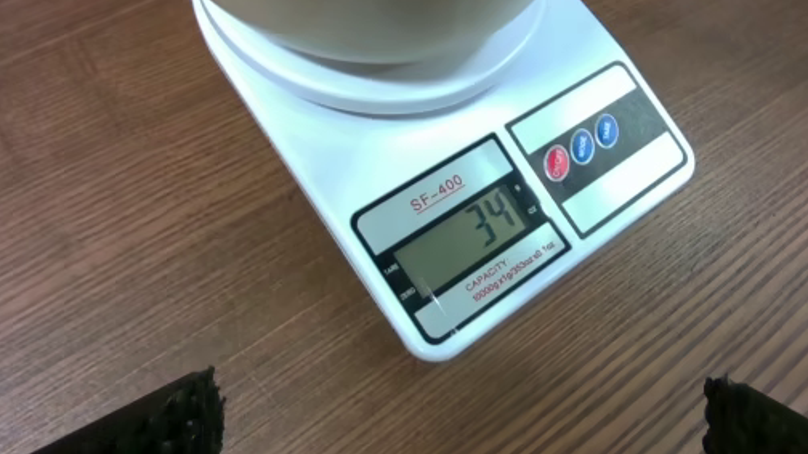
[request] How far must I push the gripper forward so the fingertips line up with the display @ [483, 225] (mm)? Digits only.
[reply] 108
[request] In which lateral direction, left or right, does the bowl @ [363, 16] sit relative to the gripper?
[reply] left
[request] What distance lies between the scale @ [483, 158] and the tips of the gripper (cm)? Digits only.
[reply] 12.5
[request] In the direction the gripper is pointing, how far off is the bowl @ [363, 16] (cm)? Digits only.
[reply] 7.7
